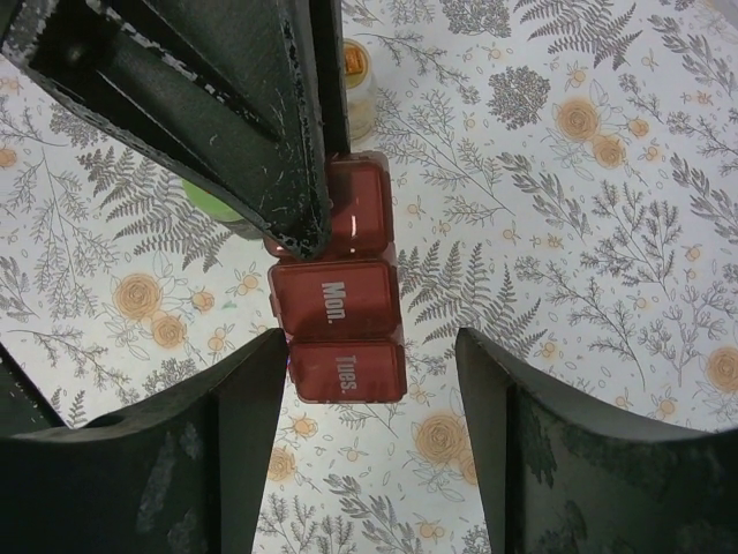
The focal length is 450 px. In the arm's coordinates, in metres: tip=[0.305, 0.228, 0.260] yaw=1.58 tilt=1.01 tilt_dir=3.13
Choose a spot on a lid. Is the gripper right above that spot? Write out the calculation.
Lid: at (331, 372)
Spot straight below the gripper: (368, 340)
Error right in the image ≈ -0.013 m
Error up in the image ≈ -0.011 m
Image right, in the arm's axes = (cos(yaw), sin(yaw)) = (cos(1.58), sin(1.58)) = (-0.009, 1.000)
Image up, in the arm's axes = (-sin(yaw), cos(yaw)) = (-1.000, -0.009)
Move = error right × image right + error up × image up = -0.013 × (-0.009, 1.000) + (-0.011) × (-1.000, -0.009) = (0.011, -0.013) m
New position = tip + move = (0.305, 0.228) + (0.011, -0.013) = (0.316, 0.215) m
Length of the move = √(0.011² + (-0.013)²) = 0.017 m
Lined up (within 0.02 m)? 0.017 < 0.02, so yes
